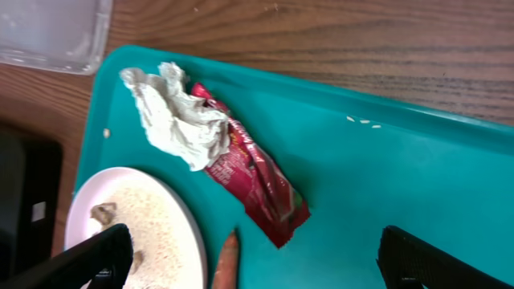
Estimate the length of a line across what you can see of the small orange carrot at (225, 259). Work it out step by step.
True span ≈ 1.6 cm
Opposite edges: (218, 259), (238, 261)
Span in pixels = √((238 - 218)² + (261 - 259)²) = 20 px
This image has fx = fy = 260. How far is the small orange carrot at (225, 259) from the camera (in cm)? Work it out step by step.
Depth = focal length · true span / span in pixels = 260 · 1.6 / 20 = 20.8 cm
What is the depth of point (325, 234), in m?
0.199
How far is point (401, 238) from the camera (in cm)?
8.2
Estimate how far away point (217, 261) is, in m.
0.235
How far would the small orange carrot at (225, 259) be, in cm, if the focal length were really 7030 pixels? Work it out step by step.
Depth = focal length · true span / span in pixels = 7030 · 1.6 / 20 = 562.4 cm
